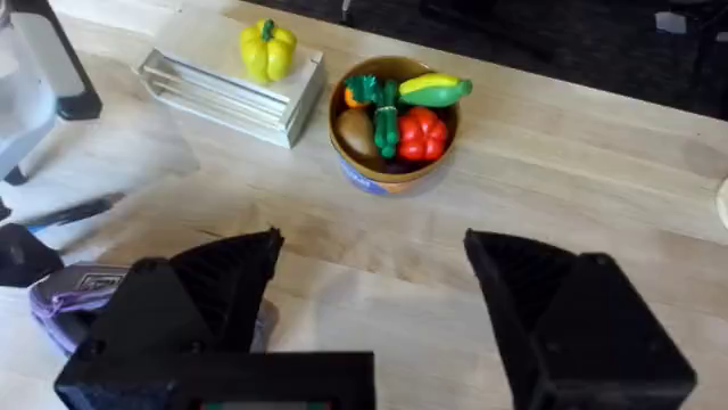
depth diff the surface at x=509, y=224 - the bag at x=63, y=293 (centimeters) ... 14.4
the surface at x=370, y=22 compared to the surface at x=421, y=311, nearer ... surface at x=421, y=311
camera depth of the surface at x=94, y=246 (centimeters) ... 46.1
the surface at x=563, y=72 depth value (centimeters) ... 153.7
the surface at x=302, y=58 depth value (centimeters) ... 48.8
